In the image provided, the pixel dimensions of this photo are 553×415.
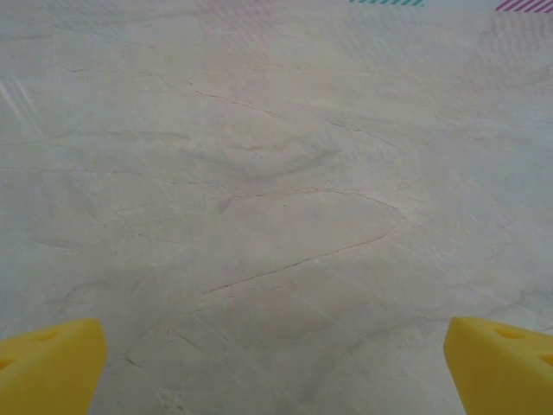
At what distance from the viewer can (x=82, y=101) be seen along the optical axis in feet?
0.787

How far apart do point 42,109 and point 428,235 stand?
0.262m

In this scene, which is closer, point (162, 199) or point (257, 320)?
point (257, 320)

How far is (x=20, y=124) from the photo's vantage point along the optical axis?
0.727 feet

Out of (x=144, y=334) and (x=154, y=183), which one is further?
(x=154, y=183)

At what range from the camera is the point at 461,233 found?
0.188m

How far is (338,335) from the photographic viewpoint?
0.495 feet

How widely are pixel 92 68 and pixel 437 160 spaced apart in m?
0.267

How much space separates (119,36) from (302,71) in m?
0.166

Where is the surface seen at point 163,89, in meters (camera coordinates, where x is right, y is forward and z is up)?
(-0.081, 0.253, 0.089)

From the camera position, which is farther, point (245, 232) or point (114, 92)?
point (114, 92)

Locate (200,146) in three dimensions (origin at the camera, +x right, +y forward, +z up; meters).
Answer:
(-0.046, 0.219, 0.040)

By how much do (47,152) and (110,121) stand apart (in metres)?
0.043

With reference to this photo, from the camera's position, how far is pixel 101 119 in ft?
0.752

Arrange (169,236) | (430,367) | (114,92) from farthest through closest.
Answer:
(114,92) > (169,236) > (430,367)

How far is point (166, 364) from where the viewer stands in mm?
139

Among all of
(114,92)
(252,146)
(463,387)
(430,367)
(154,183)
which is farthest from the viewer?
(114,92)

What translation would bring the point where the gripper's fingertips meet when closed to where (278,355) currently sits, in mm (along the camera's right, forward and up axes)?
(2, 51, -27)

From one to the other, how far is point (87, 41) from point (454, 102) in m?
0.310

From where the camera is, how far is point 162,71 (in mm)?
268

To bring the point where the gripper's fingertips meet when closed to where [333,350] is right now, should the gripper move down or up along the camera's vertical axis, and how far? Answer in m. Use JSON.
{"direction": "down", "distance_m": 0.026}

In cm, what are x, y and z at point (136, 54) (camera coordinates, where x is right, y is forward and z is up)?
(-11.2, 28.1, 12.8)

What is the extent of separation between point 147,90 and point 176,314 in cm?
17.6

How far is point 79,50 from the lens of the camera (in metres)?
0.280

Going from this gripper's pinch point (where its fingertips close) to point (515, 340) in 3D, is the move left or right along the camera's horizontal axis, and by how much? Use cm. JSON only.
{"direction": "right", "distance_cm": 5.4}

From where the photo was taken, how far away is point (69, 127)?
0.223m

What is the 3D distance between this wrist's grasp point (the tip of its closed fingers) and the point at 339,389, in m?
0.065
